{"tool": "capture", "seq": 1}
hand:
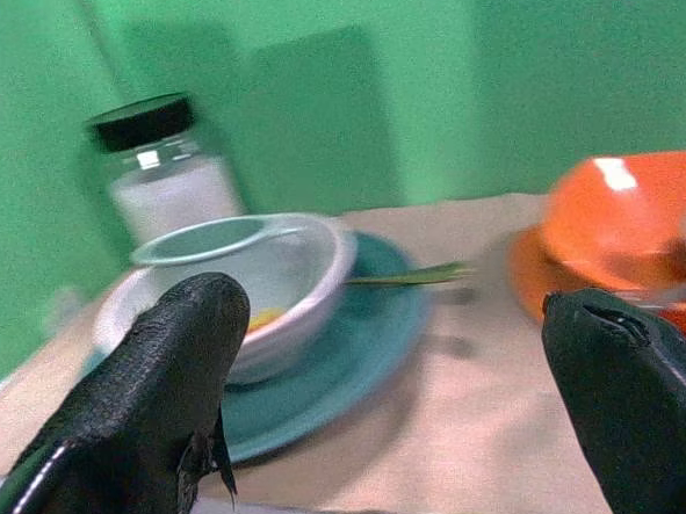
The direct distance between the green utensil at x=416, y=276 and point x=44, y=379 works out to 28.8 cm.
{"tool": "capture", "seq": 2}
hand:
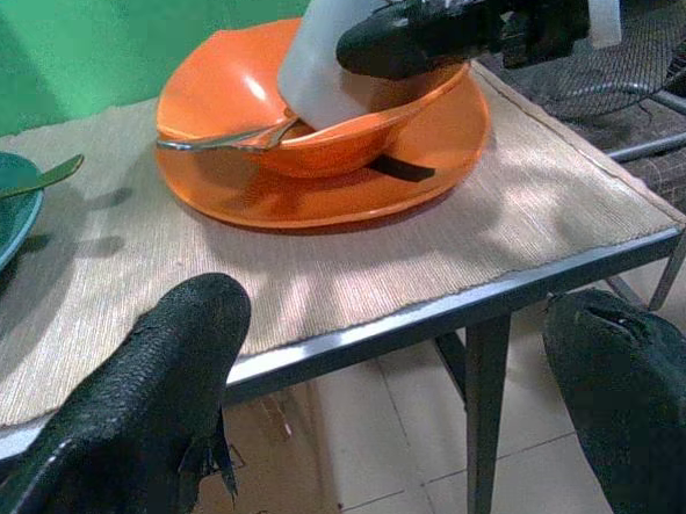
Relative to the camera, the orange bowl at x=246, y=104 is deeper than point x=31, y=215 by 6.2 cm.
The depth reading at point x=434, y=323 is 21.2 cm.
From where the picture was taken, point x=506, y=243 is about 22.9 cm away.
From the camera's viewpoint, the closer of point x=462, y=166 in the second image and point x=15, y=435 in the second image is point x=15, y=435 in the second image.
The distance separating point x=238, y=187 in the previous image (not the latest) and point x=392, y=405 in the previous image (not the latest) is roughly 32.0 cm.
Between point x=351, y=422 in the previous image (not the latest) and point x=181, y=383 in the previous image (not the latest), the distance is 20.5 cm.
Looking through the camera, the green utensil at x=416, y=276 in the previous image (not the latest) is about 30.0 cm away.
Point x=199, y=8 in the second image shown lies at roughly 39.6 cm from the camera.
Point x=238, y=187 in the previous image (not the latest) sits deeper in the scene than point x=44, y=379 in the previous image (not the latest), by 14.8 cm.
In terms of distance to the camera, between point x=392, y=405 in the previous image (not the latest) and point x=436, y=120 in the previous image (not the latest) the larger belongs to point x=436, y=120 in the previous image (not the latest).
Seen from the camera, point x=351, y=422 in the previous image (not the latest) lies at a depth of 26.0 cm.
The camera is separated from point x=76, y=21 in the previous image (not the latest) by 44.1 cm.
